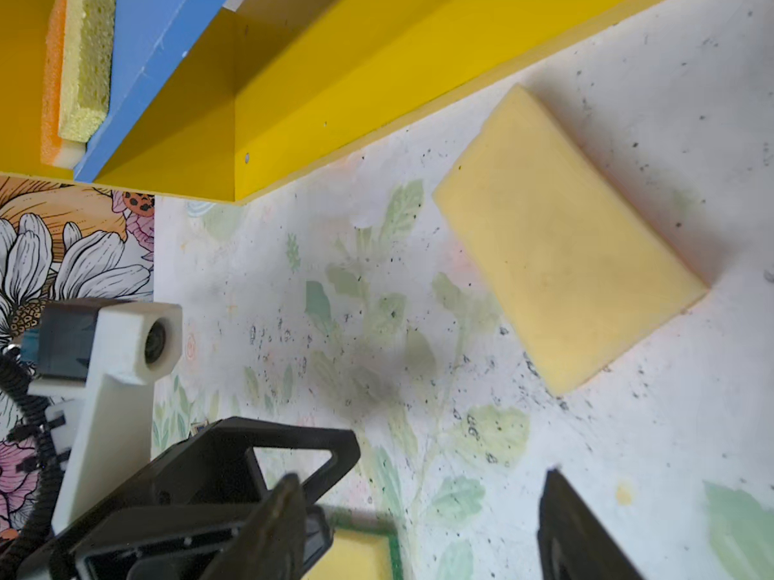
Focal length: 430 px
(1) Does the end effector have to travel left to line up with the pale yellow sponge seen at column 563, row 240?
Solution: No.
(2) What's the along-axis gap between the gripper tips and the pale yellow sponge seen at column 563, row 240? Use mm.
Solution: 105
